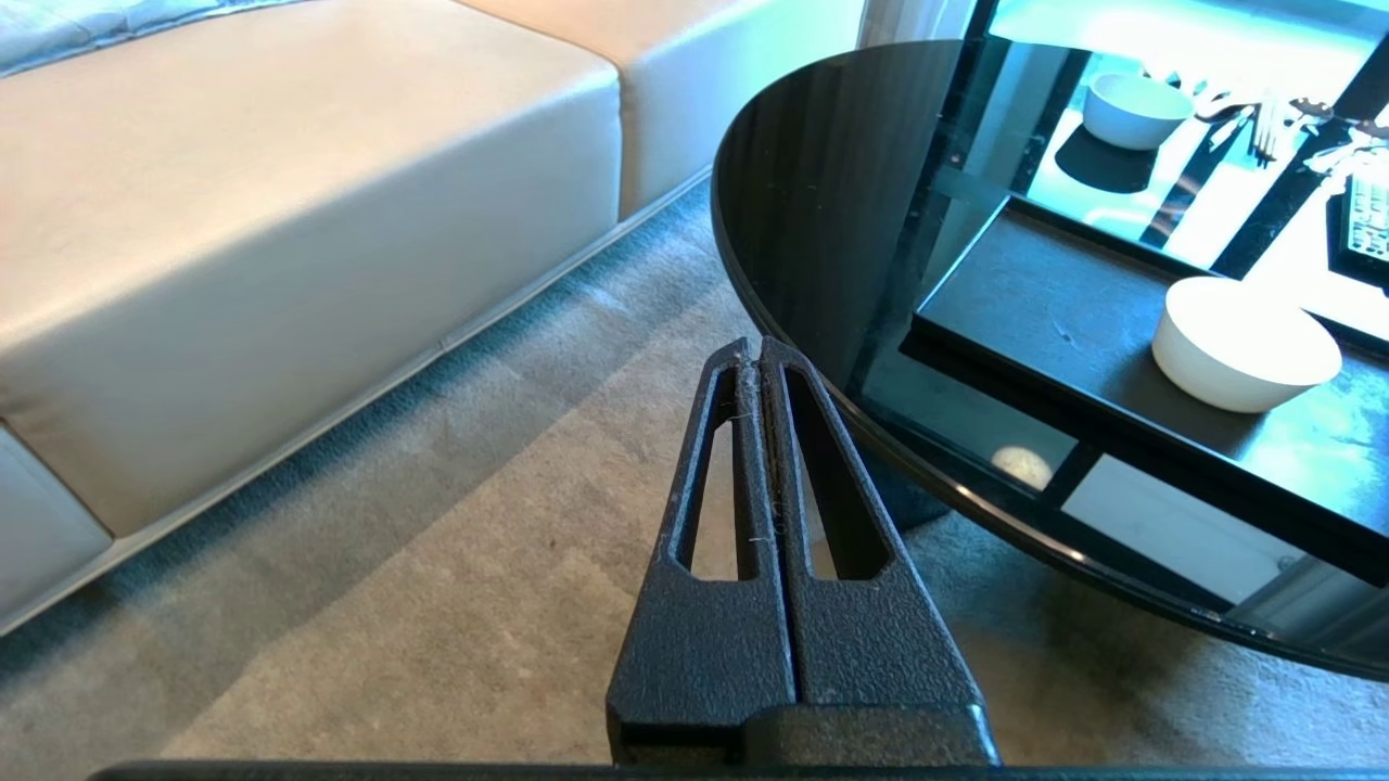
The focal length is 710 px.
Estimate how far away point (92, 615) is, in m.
0.828
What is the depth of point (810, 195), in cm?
71.0
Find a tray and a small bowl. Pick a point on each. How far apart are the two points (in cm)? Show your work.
Tray: pixel (1034, 321), depth ~ 58.3 cm
Small bowl: pixel (1141, 106), depth ~ 85.2 cm
Difference across the image ~ 39.2 cm
Depth difference = 85.2 - 58.3 = 26.9 cm
Total distance = sqrt(difference across the image**2 + depth difference**2) = sqrt(39.2**2 + 26.9**2) = 47.5 cm
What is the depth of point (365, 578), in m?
0.869
